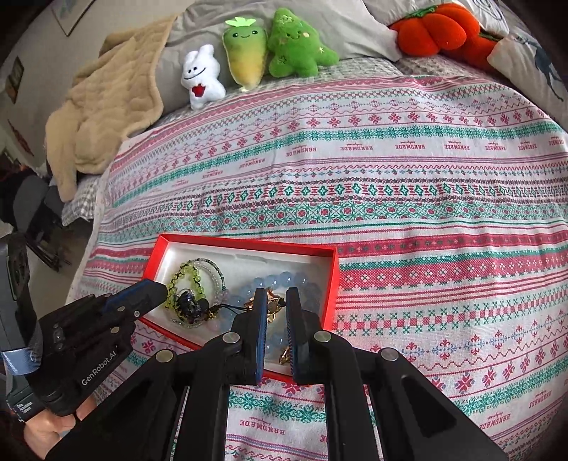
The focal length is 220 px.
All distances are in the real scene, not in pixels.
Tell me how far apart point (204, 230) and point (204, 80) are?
45.2cm

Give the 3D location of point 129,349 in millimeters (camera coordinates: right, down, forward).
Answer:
(-92, 68, 100)

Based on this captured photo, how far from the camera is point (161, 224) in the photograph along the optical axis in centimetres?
27.9

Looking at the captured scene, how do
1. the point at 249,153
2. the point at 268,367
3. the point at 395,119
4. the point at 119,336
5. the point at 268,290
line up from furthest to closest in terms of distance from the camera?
1. the point at 249,153
2. the point at 395,119
3. the point at 268,290
4. the point at 268,367
5. the point at 119,336

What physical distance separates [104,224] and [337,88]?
21.99 inches

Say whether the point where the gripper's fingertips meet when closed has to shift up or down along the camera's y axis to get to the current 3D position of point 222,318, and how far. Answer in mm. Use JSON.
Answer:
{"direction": "down", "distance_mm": 26}

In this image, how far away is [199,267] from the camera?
0.196m

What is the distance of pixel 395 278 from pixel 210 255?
0.167 m

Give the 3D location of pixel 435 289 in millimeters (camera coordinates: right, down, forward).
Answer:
(134, 42, 147)

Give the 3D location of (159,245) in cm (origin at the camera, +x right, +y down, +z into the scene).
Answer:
(-12.6, 0.6, 20.8)

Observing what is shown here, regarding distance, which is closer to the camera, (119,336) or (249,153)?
(119,336)

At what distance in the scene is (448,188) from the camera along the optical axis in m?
0.179

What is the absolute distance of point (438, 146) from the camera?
20.2 cm

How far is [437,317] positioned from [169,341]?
26.4 centimetres

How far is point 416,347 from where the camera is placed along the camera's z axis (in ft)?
0.432

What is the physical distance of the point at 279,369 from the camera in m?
0.122

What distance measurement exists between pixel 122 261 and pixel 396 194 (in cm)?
40.5

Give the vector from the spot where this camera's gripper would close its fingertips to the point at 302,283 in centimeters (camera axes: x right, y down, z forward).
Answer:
(1.7, -0.5, 2.5)

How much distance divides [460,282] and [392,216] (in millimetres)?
91

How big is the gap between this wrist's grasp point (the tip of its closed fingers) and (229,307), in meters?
0.053

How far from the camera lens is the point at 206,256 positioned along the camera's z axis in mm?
197

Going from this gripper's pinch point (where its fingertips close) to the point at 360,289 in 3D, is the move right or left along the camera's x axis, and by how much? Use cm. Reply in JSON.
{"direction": "right", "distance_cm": 7.0}

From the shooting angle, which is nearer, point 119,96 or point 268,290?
point 268,290

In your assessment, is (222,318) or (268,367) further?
(222,318)

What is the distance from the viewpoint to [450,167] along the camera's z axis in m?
0.191

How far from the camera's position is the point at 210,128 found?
0.346 meters

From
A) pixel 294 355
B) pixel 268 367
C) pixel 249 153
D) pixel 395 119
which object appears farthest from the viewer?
pixel 249 153
